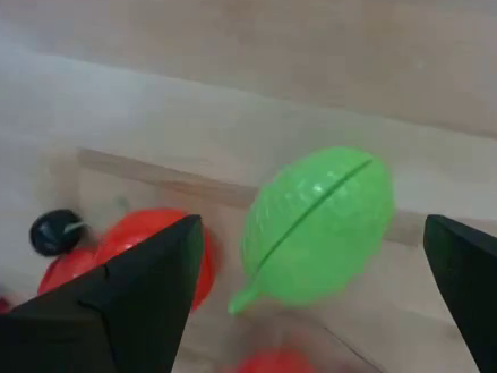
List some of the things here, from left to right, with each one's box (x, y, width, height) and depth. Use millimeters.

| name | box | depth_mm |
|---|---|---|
| black round fruit | [29, 209, 57, 47] | 188 |
| red plastic tomato | [37, 247, 58, 48] | 181 |
| red plastic tomato | [95, 209, 121, 101] | 158 |
| green plastic lemon | [229, 147, 164, 167] | 125 |

